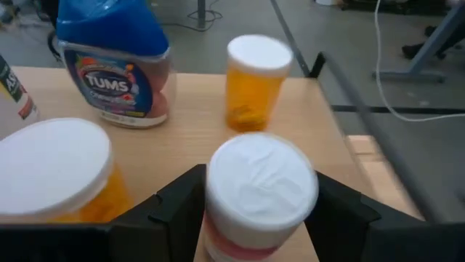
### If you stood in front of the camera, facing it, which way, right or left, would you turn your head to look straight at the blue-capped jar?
right

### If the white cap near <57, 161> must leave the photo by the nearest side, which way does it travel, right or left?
left

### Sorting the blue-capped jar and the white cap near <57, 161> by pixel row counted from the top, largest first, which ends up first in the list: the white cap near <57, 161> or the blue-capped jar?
the white cap

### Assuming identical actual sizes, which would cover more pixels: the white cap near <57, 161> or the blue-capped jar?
the white cap

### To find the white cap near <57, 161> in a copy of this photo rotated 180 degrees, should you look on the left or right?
right

